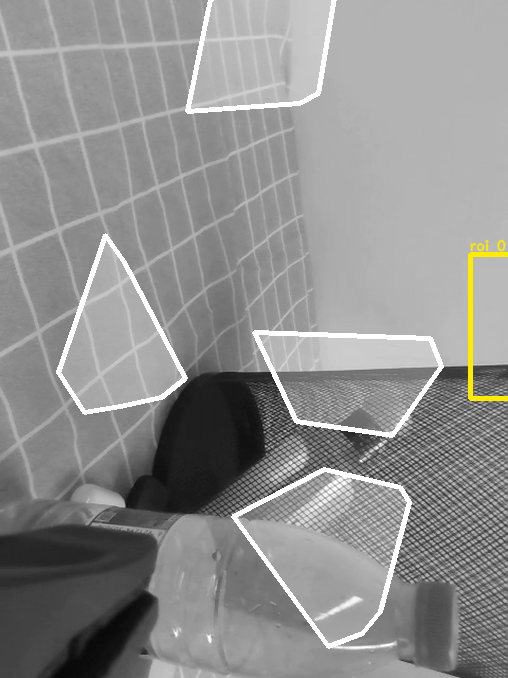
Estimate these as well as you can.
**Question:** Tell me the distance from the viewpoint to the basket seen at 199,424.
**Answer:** 0.468 m

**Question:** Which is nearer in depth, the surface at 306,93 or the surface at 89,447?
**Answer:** the surface at 89,447

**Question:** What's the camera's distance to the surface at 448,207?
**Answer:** 0.670 m

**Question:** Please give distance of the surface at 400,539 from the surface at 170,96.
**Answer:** 0.342 m

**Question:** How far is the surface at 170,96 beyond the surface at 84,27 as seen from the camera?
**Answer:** 0.090 m

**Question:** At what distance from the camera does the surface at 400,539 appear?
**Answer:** 0.391 m

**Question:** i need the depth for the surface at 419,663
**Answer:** 0.239 m

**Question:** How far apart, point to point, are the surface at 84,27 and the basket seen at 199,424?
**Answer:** 0.269 m

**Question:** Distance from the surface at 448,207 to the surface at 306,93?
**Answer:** 0.191 m

